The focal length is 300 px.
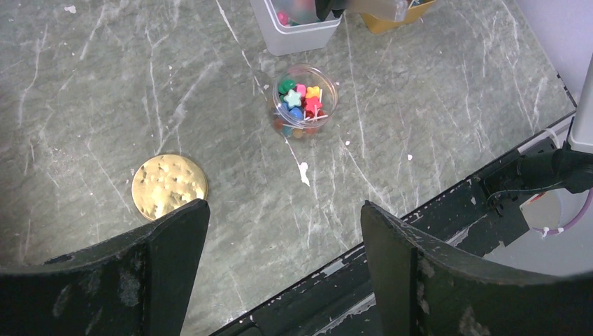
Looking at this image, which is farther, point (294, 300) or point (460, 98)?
point (460, 98)

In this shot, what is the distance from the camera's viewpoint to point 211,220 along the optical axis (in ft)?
1.215

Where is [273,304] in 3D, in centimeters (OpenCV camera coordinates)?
(-2.8, 16.5, 36.9)

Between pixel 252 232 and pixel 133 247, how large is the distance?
0.992ft

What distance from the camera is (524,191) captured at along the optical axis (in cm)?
50.2

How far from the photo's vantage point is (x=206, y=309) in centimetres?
34.8

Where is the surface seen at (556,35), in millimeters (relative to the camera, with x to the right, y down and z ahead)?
(556, -286, 636)

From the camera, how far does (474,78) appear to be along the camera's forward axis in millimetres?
547

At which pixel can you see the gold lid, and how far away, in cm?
(169,185), 35.3 cm

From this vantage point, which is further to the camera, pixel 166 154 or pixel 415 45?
pixel 415 45

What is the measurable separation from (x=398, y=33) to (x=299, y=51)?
0.193 m

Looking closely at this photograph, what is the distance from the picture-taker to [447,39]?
54.9 centimetres

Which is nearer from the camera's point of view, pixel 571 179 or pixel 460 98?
pixel 571 179

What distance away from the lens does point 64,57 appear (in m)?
0.361

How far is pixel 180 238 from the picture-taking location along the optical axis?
0.112 meters

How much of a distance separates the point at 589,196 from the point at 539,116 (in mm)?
170

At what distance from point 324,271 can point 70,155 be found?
13.17 inches

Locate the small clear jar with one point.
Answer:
(304, 101)

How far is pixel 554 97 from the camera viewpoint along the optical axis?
0.599 metres
